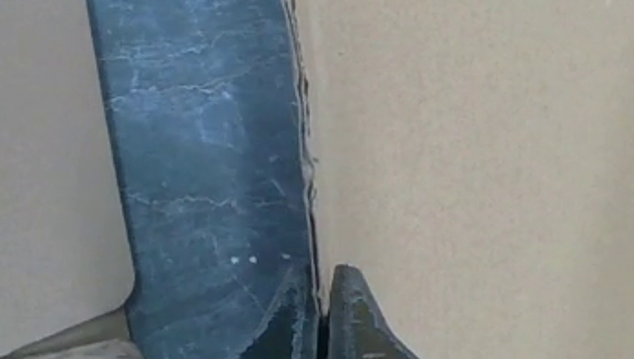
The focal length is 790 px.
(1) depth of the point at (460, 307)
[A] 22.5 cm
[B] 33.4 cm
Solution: A
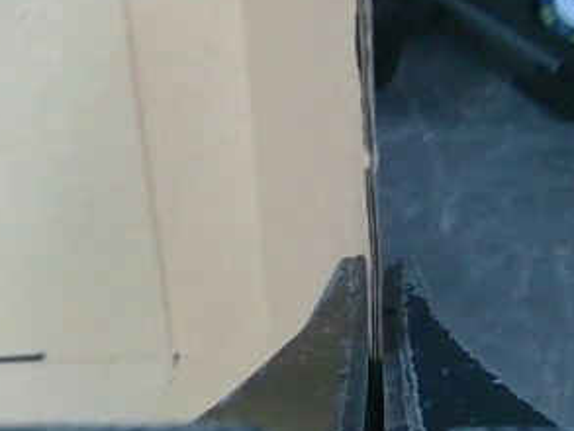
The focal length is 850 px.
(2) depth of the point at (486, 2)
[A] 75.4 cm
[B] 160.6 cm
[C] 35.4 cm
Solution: C
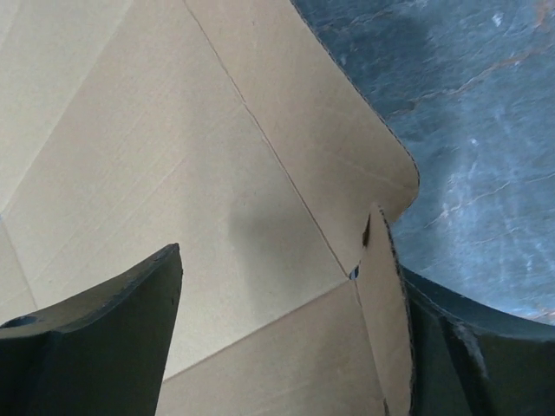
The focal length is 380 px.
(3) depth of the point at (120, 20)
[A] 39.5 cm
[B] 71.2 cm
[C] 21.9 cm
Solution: C
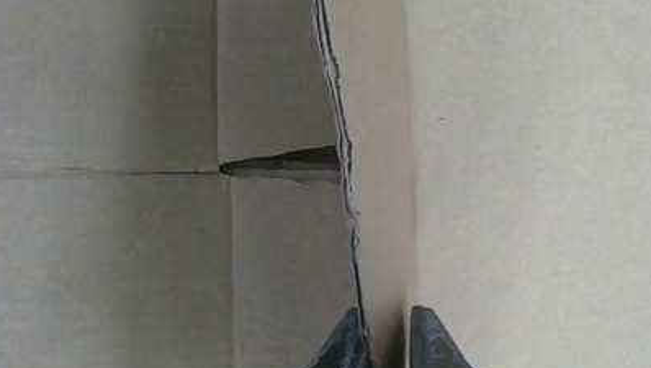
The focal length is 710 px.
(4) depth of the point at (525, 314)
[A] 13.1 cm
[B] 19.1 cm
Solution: B
